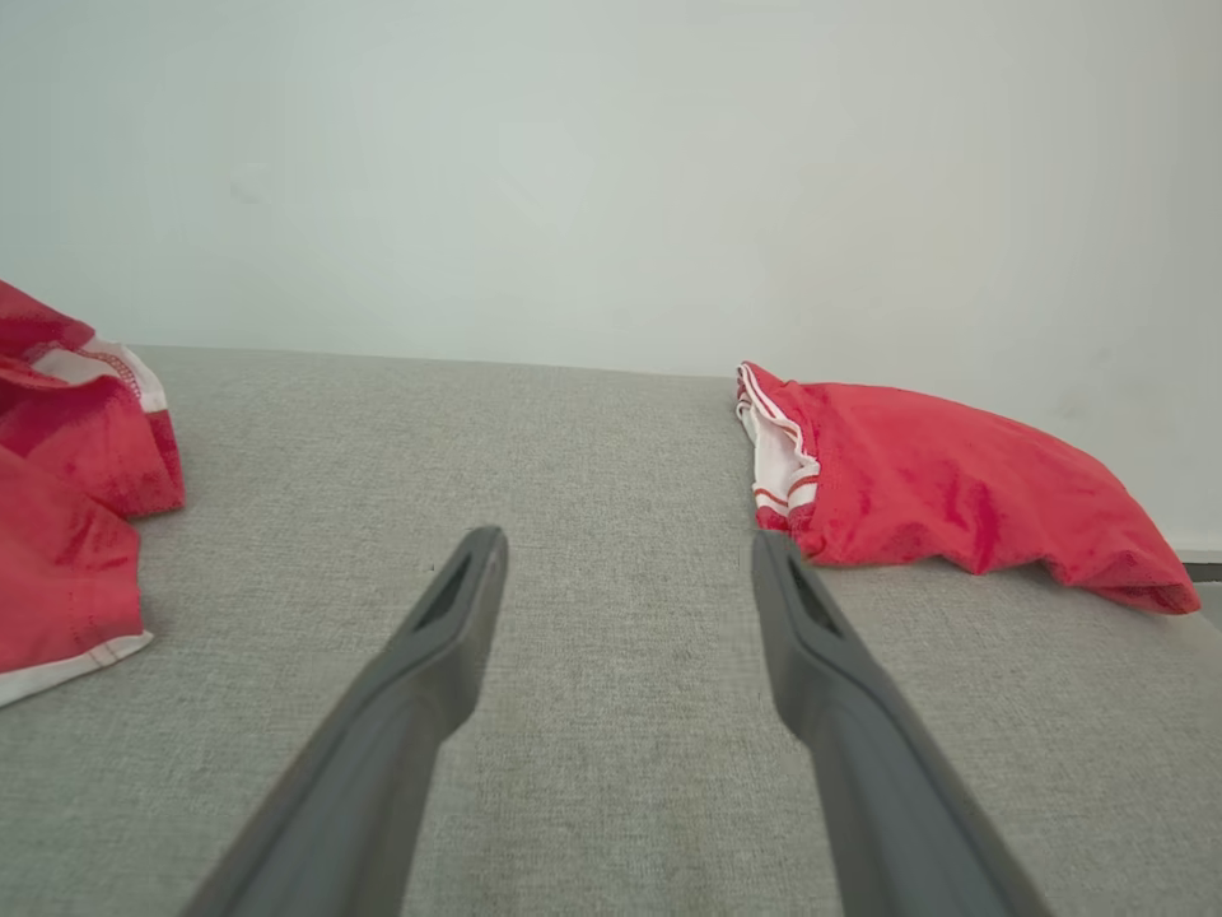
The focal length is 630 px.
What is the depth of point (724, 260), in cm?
60.8
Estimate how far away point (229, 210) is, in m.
0.557
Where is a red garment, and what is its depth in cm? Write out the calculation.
Pixel: (906, 479)
Edges: (756, 458), (1156, 528)
Size in the image = √((1156 − 756)² + (528 − 458)²) = 406 px
Physical size ≈ 19.4 cm
Distance from the camera = focal length × physical size ÷ size in the image = 630 × 19.4 ÷ 406 = 30.1 cm
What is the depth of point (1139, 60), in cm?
54.1
